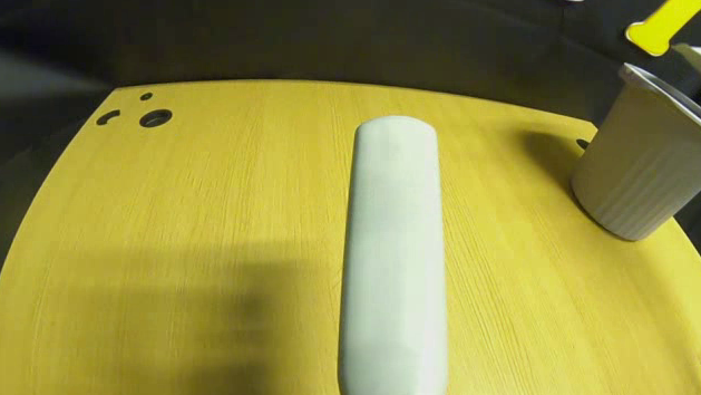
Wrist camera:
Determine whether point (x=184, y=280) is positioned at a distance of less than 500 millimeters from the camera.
Yes.
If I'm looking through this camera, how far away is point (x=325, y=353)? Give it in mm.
264
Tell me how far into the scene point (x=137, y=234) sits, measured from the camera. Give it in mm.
325
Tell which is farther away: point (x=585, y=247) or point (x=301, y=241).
point (x=585, y=247)
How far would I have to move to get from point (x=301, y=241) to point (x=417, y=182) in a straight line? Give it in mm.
236
